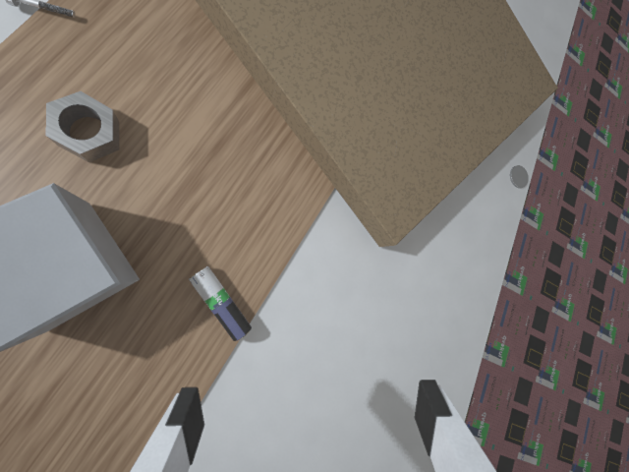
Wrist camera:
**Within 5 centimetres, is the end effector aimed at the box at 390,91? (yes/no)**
No.

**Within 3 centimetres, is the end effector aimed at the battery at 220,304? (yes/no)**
No.

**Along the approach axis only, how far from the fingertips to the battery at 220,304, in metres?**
0.088 metres.

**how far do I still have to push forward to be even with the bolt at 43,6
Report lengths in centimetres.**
14.6 centimetres.

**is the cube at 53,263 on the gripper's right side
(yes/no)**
No.

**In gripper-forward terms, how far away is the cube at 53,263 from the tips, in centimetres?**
4.5 centimetres.

